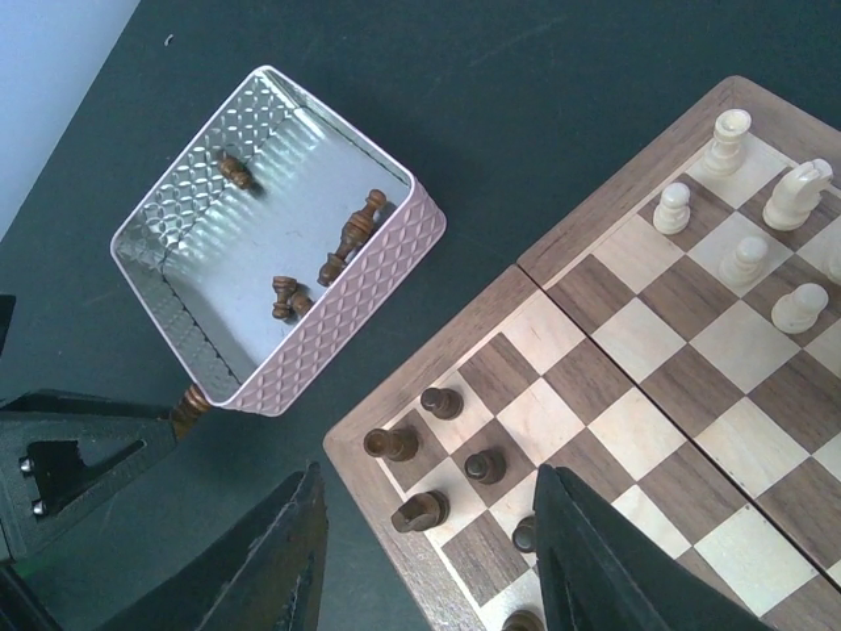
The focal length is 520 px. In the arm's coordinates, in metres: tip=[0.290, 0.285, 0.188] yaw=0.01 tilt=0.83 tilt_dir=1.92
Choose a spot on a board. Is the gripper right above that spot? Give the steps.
Board: pixel (440, 358)
Spot straight below the gripper: (551, 491)
Gap right in the picture ~ -0.049 m
Gap up in the picture ~ 0.065 m
Picture right, in the arm's axes = (cos(yaw), sin(yaw)) = (cos(0.01), sin(0.01)) = (1.000, 0.010)
Picture up, in the arm's axes = (-sin(yaw), cos(yaw)) = (-0.010, 1.000)
Move = gap right * picture right + gap up * picture up = -0.049 * (1.000, 0.010) + 0.065 * (-0.010, 1.000) = (-0.050, 0.065) m
New position = tip + move = (0.290, 0.285) + (-0.050, 0.065) = (0.240, 0.350) m
Distance to move = sqrt((-0.050)**2 + 0.065**2) = 0.082 m
Lined up (within 0.02 m)? 0.082 >= 0.02, so no
